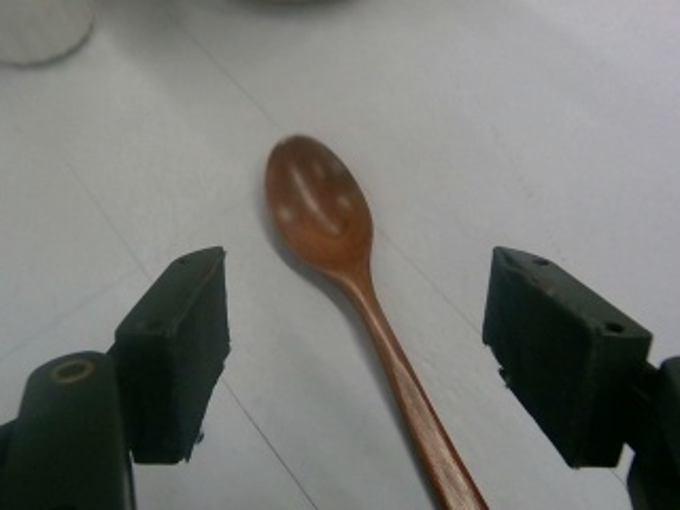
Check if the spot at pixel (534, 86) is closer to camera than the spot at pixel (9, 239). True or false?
False.

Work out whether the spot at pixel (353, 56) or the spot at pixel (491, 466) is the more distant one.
The spot at pixel (353, 56) lies farther out.

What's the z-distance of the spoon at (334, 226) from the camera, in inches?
Around 7.6 inches.

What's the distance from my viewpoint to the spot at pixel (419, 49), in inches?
It's 10.2 inches away.

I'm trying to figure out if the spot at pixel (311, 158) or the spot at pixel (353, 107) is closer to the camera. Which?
It looks like the spot at pixel (311, 158) is nearer.

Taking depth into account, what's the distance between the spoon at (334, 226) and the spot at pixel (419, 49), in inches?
I get 5.1 inches.

